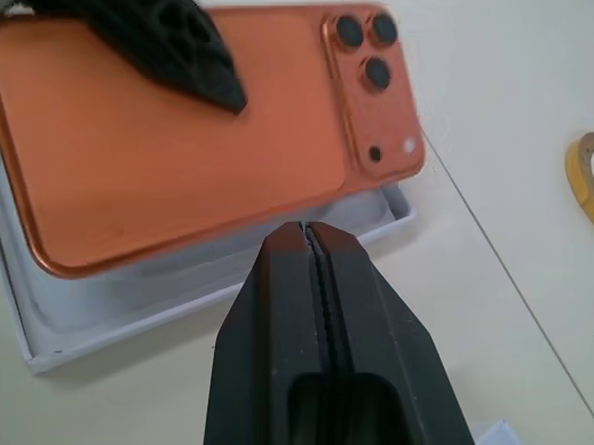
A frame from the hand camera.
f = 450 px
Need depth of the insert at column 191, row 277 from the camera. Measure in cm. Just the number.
18.5

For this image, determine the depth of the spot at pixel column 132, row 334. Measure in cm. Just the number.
16.7

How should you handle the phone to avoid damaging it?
Grip it gently by its side edges and keep your jaws off the camera lenses.

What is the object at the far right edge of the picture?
It is a yellowish, ring-shaped object that looks like a roll of tape, partly cut off by the edge.

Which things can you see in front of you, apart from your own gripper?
There is an orange phone, a shallow whitish tray, a dark tapered tip at the upper left, a yellowish ring-like roll, and a small pale object at the bottom, all on or over a pale surface.

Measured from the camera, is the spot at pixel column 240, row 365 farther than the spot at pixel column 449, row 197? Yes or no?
No.

